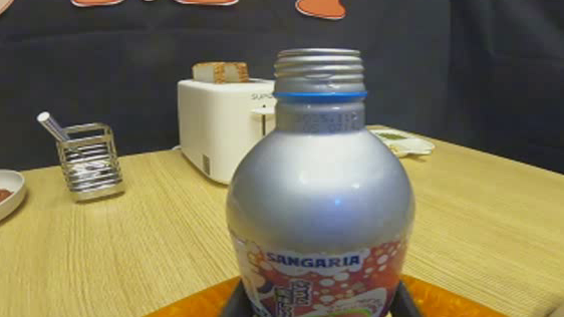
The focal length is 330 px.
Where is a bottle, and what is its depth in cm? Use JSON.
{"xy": [318, 188], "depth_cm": 9.0}
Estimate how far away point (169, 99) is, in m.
0.54
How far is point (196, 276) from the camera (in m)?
0.24
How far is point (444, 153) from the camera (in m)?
0.55
